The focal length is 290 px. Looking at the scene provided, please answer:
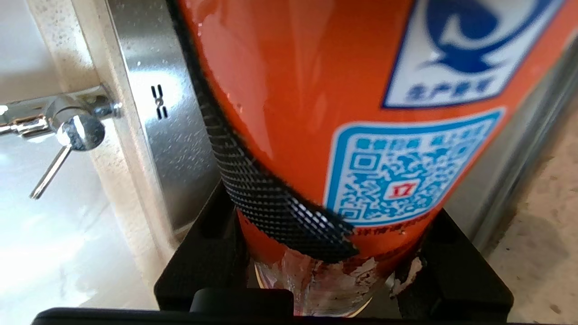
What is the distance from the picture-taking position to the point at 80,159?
1.504ft

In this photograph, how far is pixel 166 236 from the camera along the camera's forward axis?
515 mm

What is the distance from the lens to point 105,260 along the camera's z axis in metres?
0.566

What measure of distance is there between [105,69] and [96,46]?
32 mm

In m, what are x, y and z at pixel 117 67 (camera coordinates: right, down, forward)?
(-0.212, -0.121, 0.355)

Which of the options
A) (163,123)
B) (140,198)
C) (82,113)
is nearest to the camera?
(82,113)

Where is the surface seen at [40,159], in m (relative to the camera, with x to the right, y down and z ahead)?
(-0.363, -0.010, 0.419)

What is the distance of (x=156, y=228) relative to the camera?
1.766ft

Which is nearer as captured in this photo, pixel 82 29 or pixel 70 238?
pixel 82 29

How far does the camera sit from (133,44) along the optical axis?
0.354 metres

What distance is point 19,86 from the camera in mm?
369

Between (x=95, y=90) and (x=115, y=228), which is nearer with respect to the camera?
(x=95, y=90)

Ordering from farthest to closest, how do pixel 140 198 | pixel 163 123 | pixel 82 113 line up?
pixel 140 198
pixel 163 123
pixel 82 113

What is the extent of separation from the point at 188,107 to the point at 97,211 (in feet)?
0.869

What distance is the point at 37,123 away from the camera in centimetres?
33.4

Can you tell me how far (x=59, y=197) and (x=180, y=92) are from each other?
265mm

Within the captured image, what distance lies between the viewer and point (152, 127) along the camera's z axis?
416 mm

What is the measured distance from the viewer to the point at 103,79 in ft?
1.291

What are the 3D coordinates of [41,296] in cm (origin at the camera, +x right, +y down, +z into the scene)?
(-43.6, 22.8, 50.6)

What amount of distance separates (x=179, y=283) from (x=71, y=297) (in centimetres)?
64.6

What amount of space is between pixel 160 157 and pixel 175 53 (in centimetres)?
15.4

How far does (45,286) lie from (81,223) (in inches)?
5.03
